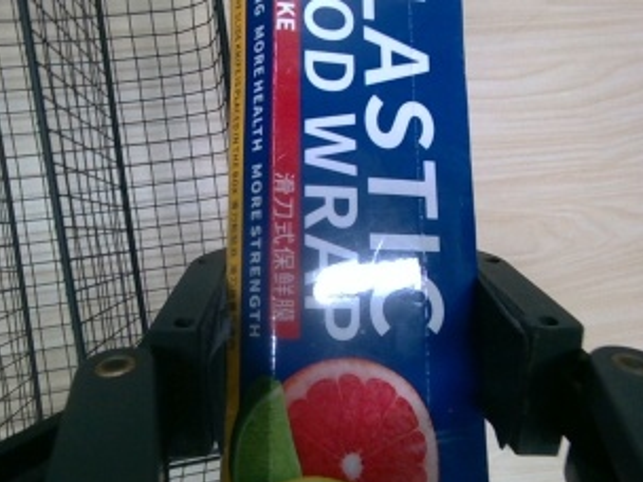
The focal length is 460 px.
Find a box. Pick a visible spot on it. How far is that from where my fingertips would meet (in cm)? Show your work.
Where the fingertips would meet: pixel (337, 284), depth ≈ 11.4 cm
Box: pixel (356, 430), depth ≈ 7.8 cm
Forward = object depth - fingertip depth = 7.8 - 11.4 = -3.6 cm
Right of the fingertips ≈ 0.0 cm
Down from the fingertips ≈ 2.3 cm
Distance = sqrt(forward^2 + right^2 + down^2) = sqrt((-3.6)^2 + 0.0^2 + 2.3^2) = 4.3 cm
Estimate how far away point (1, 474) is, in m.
0.063
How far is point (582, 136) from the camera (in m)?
0.360
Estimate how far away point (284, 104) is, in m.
0.085
